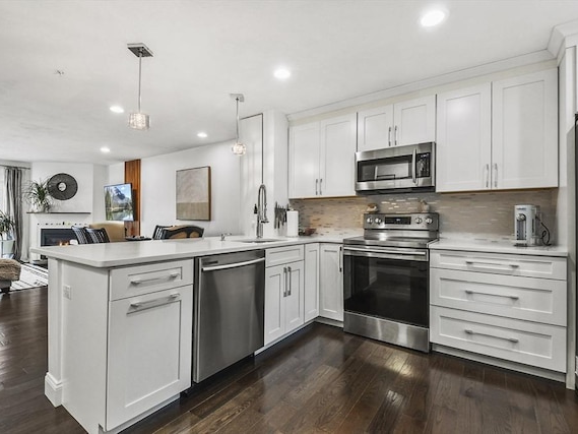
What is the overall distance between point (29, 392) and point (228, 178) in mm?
3899

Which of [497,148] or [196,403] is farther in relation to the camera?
[497,148]

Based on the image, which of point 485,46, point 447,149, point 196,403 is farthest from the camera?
point 447,149

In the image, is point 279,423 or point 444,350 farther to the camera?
point 444,350

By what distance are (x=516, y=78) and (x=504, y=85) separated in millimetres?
92

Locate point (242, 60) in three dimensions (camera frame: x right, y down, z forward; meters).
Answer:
(-0.40, -1.35, 2.60)

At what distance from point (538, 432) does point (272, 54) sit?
3051 millimetres

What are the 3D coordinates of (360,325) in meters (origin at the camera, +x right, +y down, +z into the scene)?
(0.69, 1.06, 2.90)

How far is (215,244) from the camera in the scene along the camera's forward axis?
2.34 metres

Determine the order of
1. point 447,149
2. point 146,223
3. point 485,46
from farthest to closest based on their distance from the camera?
1. point 146,223
2. point 447,149
3. point 485,46

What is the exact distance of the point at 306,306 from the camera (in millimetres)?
3037

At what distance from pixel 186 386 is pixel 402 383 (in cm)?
145

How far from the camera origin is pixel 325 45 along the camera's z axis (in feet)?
7.69

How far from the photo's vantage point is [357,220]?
361cm

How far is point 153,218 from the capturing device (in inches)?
266

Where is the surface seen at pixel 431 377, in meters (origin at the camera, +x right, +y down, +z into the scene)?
(1.04, 1.17, 2.15)

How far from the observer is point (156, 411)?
5.80ft

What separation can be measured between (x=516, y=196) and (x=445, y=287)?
3.62ft

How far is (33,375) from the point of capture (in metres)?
2.21

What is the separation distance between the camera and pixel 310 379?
84.0 inches

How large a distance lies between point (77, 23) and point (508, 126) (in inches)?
134

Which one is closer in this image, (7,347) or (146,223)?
(7,347)

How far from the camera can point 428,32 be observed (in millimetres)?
2146
